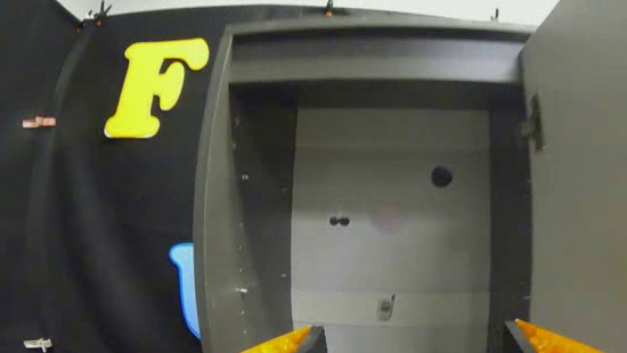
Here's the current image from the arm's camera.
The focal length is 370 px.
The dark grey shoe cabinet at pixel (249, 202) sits 19.6 inches from the camera.
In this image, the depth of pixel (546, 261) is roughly 11.5 inches.
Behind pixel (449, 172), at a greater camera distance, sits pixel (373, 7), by 12.7 inches.
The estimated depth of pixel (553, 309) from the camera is 10.5 inches.
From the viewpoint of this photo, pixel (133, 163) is 33.2 inches away.
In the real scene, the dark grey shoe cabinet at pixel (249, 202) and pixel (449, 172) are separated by 12.7 inches, point to point.
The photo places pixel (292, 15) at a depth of 34.5 inches.
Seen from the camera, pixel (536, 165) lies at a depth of 13.0 inches.
